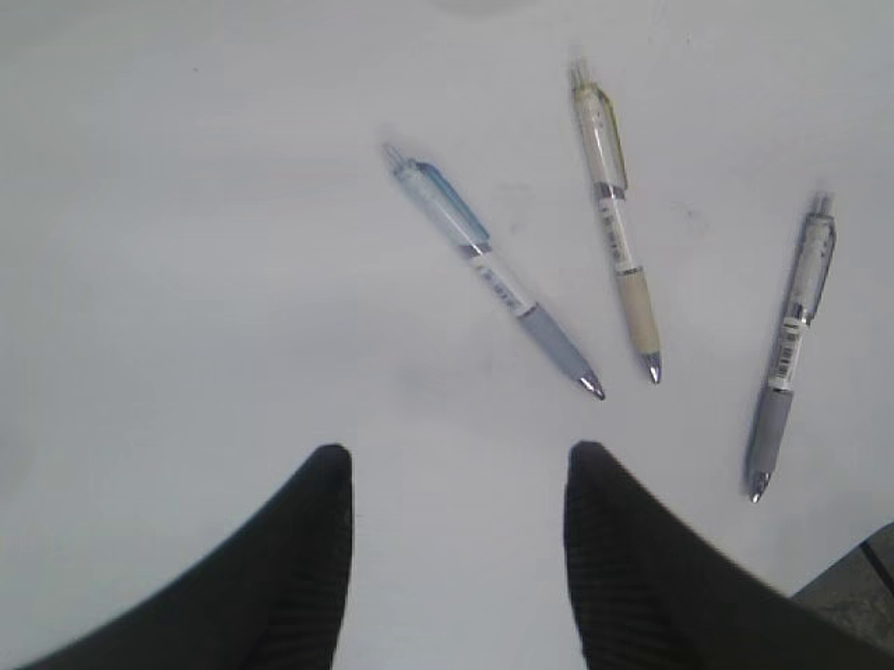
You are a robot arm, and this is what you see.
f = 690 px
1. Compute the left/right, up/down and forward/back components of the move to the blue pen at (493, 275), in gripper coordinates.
Right 1.6 centimetres, then down 2.0 centimetres, then forward 18.5 centimetres.
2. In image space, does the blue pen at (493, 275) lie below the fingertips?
No.
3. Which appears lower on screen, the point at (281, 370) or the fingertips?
The fingertips.
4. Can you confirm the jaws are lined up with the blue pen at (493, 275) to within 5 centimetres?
Yes.
